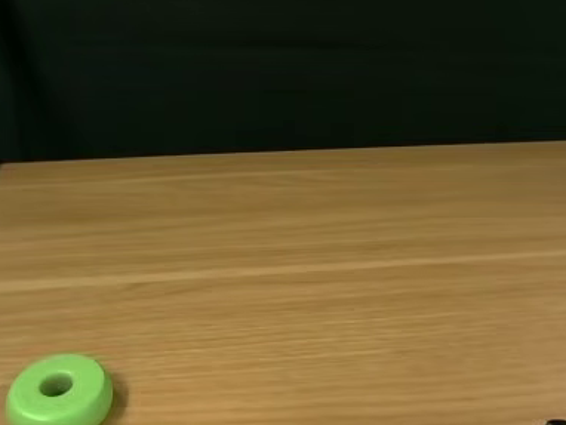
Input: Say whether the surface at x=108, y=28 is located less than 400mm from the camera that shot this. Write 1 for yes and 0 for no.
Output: 0
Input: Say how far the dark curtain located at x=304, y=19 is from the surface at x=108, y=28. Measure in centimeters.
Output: approx 22.1cm
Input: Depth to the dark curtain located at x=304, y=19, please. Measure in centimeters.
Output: 66.0cm or so.
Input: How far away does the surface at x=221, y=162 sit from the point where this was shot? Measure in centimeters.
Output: 59.5cm or so.
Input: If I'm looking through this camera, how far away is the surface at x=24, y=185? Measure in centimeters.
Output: 54.1cm or so.
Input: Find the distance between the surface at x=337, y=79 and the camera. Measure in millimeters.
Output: I'd say 692mm.
